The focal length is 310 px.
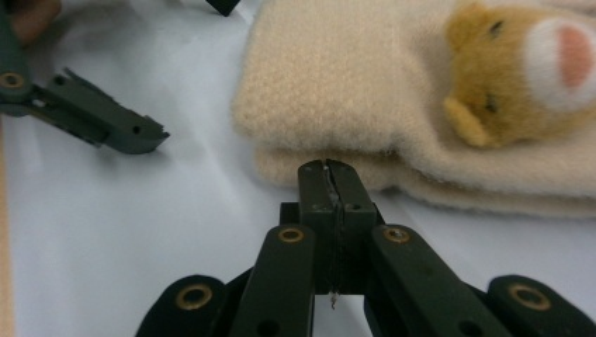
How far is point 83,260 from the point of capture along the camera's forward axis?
0.374 ft

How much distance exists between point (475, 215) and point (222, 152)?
106 mm

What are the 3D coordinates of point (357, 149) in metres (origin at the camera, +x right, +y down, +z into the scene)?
(0.019, -0.006, 0.096)

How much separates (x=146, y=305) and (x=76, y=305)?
25 millimetres

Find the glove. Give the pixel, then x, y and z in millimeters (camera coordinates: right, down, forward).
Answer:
(352,77), at (19, -31, 106)

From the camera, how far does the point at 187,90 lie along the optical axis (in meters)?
0.152

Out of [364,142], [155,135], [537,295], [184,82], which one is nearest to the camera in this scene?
[537,295]

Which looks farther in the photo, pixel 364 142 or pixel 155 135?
pixel 155 135

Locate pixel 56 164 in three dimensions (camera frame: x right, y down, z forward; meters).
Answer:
(-0.106, -0.001, 0.133)

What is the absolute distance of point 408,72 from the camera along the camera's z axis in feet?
0.384

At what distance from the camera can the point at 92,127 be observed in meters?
0.113

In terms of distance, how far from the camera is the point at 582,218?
0.115 m

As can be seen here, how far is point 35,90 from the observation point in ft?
0.337

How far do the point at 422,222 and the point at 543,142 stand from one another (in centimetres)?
4.9

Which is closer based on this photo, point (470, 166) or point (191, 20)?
point (470, 166)

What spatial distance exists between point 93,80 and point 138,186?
7.2cm

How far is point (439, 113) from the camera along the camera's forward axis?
0.368ft

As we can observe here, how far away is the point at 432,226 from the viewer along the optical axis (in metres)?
0.115
